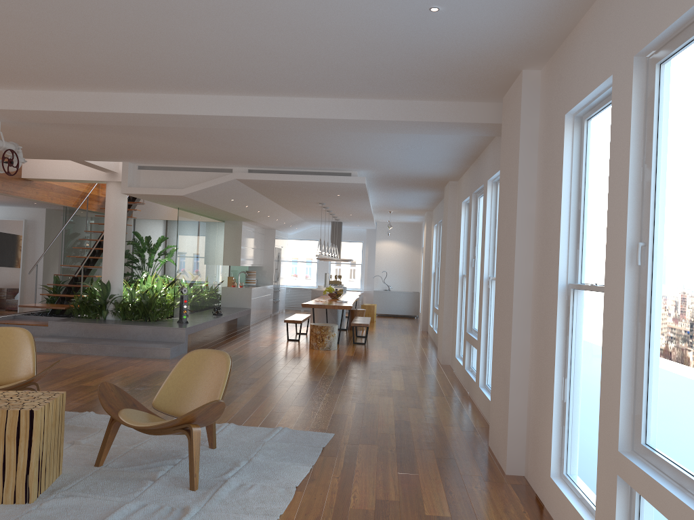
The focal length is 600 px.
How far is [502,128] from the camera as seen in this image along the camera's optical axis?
4.82 metres

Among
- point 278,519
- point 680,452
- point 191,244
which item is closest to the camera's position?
point 680,452

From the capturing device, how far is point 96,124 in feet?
18.7

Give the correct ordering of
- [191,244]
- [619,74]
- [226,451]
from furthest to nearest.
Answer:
[191,244], [226,451], [619,74]

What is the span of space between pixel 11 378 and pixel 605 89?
485 centimetres

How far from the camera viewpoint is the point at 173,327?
29.1 ft

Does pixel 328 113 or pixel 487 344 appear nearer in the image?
pixel 328 113

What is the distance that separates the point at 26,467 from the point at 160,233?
36.5ft

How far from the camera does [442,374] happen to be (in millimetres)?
8030

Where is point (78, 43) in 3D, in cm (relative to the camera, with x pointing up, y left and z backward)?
(145, 180, -403)

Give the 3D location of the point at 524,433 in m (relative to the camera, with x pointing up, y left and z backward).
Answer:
(-1.19, -1.22, -4.13)

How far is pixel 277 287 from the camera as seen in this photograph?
16.2 m

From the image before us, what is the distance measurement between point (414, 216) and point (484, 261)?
351 inches

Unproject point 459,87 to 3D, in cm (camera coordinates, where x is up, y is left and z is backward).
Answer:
(133, -87, -463)

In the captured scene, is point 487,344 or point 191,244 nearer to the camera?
point 487,344

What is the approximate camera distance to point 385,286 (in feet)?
57.5

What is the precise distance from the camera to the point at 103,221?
12.8m

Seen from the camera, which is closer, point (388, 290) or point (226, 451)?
point (226, 451)

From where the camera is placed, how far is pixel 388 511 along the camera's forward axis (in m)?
3.42

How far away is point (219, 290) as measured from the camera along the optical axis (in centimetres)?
1307

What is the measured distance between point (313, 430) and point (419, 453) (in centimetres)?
96

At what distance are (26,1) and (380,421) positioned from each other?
413 cm

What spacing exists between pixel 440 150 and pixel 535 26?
3217 mm
